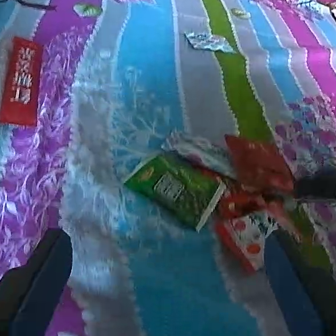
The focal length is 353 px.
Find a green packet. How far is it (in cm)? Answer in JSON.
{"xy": [176, 188], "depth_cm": 28.8}
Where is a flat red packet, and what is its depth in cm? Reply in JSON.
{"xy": [21, 81], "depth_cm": 31.4}
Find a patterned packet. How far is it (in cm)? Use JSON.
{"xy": [207, 42], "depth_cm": 49.7}
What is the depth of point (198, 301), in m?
0.227
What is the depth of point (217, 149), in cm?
32.6
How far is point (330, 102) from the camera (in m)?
0.506
